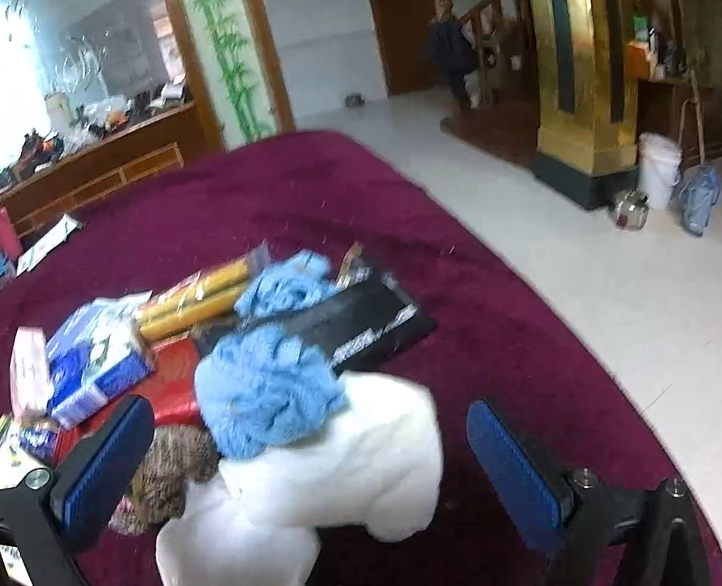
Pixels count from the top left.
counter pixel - column 464, row 280
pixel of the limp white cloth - column 314, row 511
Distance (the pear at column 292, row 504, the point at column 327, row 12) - No pear in view.
